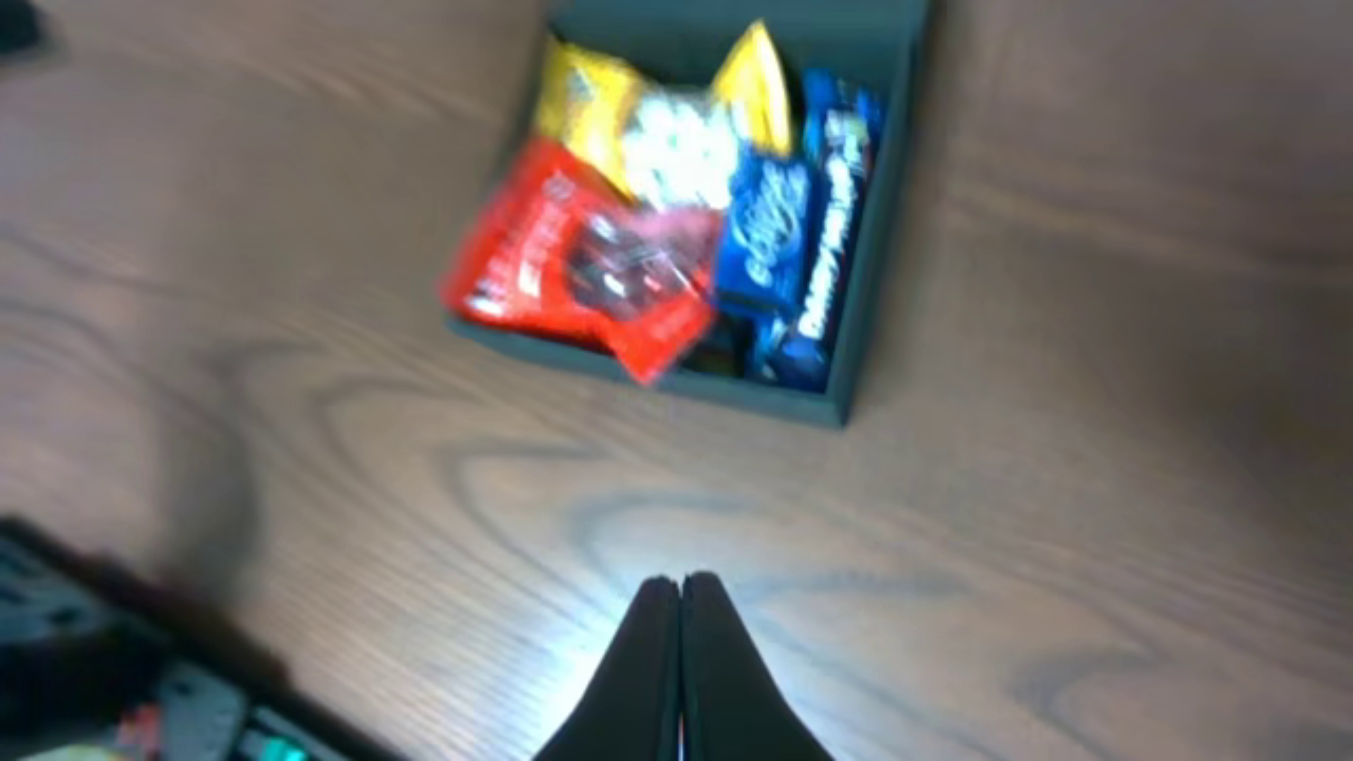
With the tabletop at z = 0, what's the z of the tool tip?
0.271 m
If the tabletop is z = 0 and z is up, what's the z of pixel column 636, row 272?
0.073 m
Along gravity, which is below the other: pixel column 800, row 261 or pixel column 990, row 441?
pixel column 990, row 441
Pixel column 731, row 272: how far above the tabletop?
0.088 m
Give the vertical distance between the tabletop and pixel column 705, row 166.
0.056 m
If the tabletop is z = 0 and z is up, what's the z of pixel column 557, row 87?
0.060 m
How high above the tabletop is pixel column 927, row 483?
0.000 m
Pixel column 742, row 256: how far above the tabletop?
0.086 m
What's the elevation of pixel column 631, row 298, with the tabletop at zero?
0.075 m
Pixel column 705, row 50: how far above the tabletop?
0.059 m
